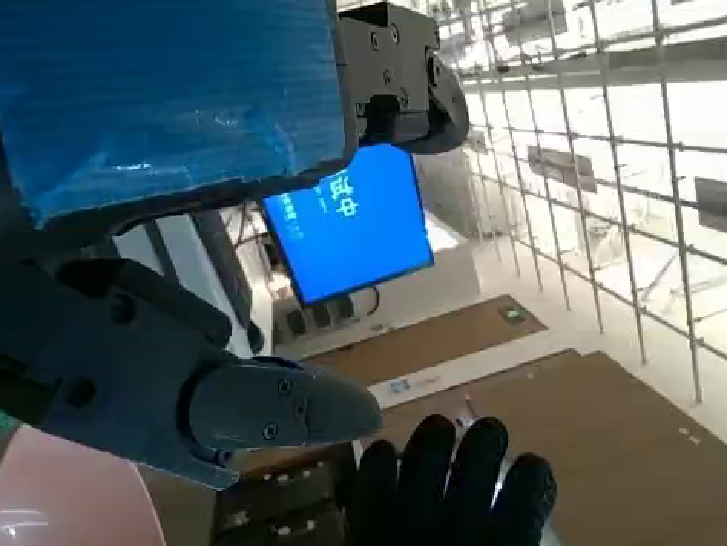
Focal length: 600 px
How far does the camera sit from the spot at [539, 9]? About 413.3 centimetres from the camera.
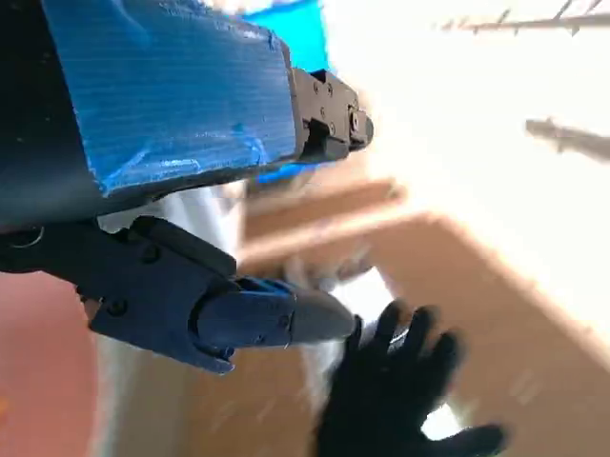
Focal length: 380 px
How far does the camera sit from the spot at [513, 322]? About 254.2 centimetres from the camera.
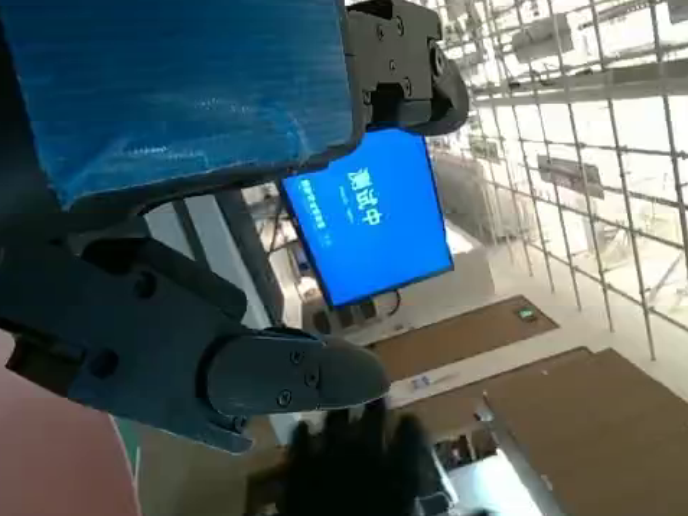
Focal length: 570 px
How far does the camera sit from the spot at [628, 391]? About 321.0 centimetres from the camera.
